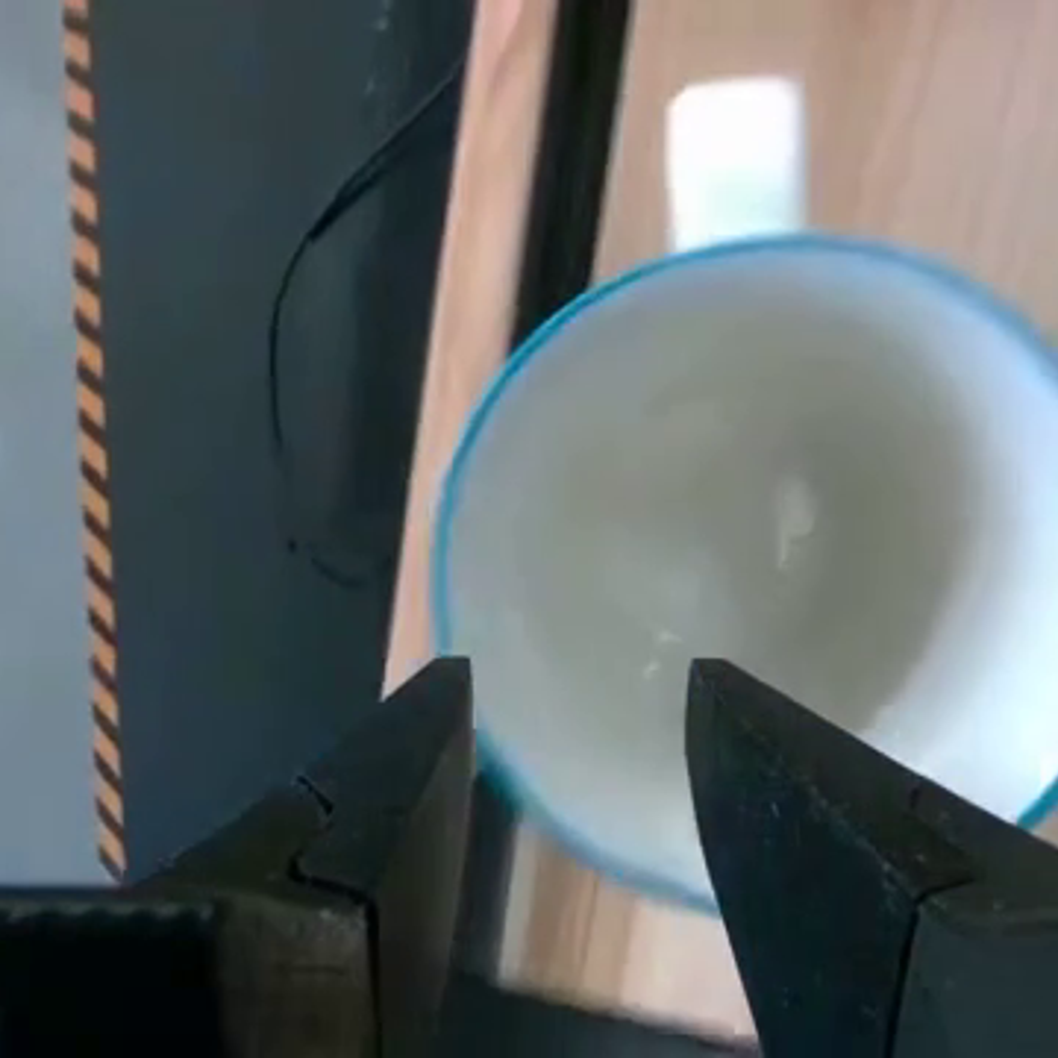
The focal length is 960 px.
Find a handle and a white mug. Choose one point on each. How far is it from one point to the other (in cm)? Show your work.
Handle: pixel (739, 142), depth ≈ 12.4 cm
White mug: pixel (665, 495), depth ≈ 13.0 cm
Gap in the image plane ≈ 4.7 cm
Depth gap = 13.0 - 12.4 = 0.6 cm
Total distance = sqrt(gap in the image plane^2 + depth gap^2) = sqrt(4.7^2 + 0.6^2) = 4.7 cm
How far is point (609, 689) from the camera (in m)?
0.129
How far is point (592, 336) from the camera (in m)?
0.118
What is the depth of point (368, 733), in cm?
8.3
